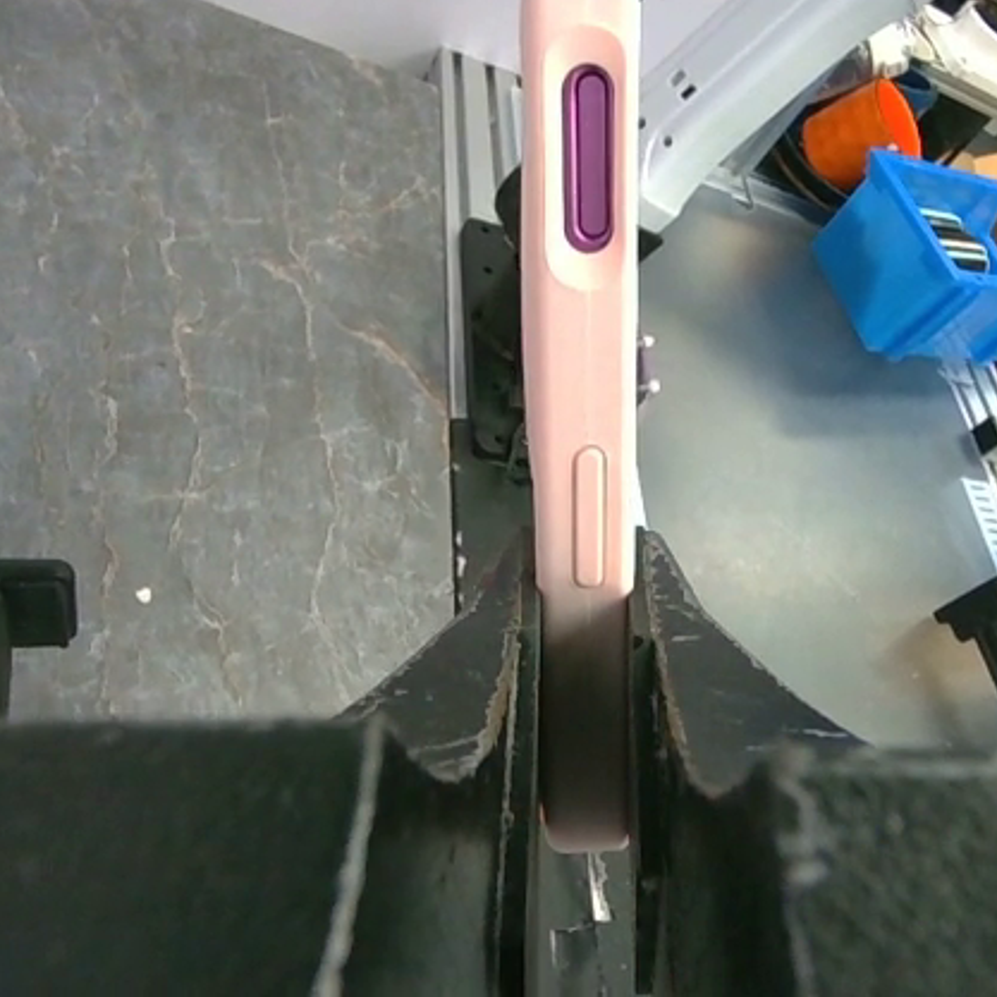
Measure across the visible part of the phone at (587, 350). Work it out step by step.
Actual size ~ 1.2 cm
Edges: (524, 350), (634, 350)
Size in the image = 634 - 524 = 110 px
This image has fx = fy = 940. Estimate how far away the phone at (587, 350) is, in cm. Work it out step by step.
Depth = focal length * actual size / size in the image = 940 * 1.2 / 110 = 10.3 cm
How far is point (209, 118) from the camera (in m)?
0.608
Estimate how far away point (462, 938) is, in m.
0.063
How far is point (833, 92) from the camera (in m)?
0.923
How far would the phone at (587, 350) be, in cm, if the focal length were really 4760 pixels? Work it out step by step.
Depth = focal length * actual size / size in the image = 4760 * 1.2 / 110 = 51.9 cm
